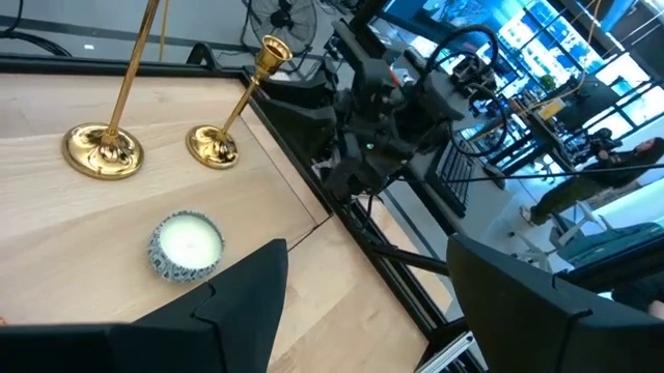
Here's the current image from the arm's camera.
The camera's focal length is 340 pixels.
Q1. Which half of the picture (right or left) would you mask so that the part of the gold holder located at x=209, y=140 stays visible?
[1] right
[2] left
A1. 1

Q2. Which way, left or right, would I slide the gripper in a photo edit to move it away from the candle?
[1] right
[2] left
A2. 1

